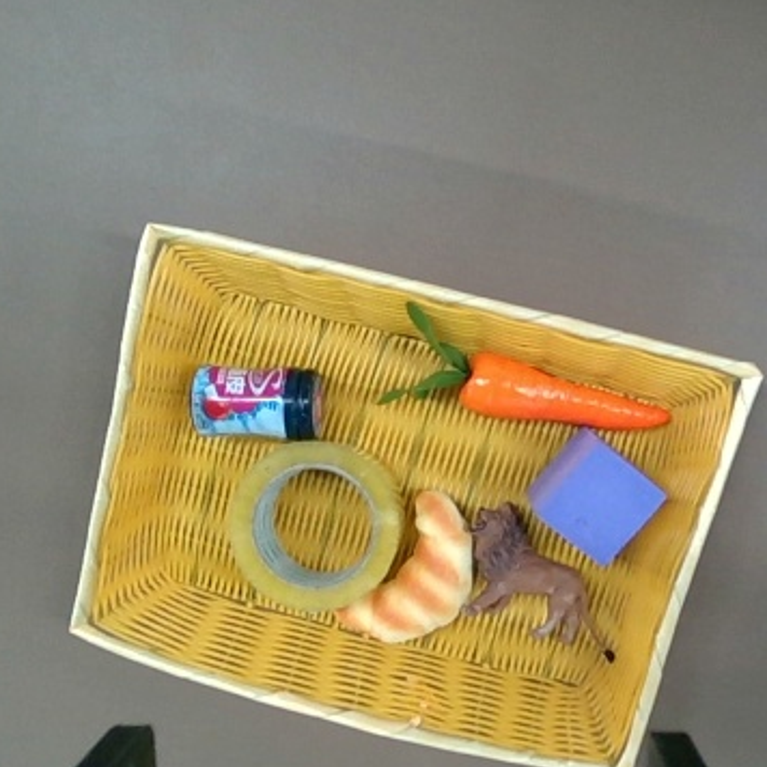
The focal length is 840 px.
the tape @ (257, 535) distance (gripper tips):
16 in
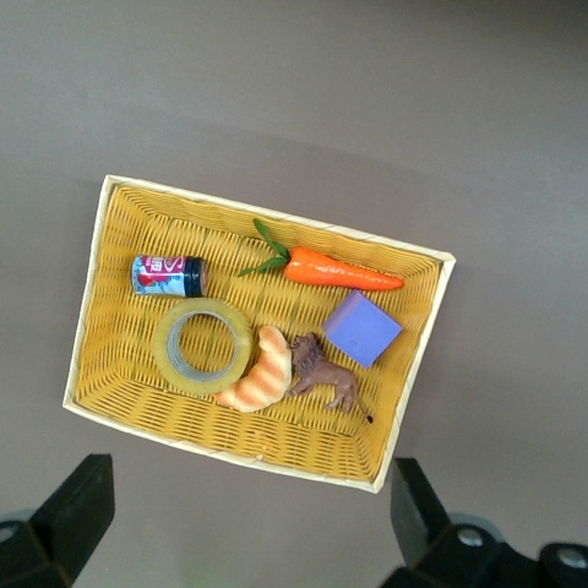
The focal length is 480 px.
the yellow basket @ (261, 214) distance (gripper tips):
15 in
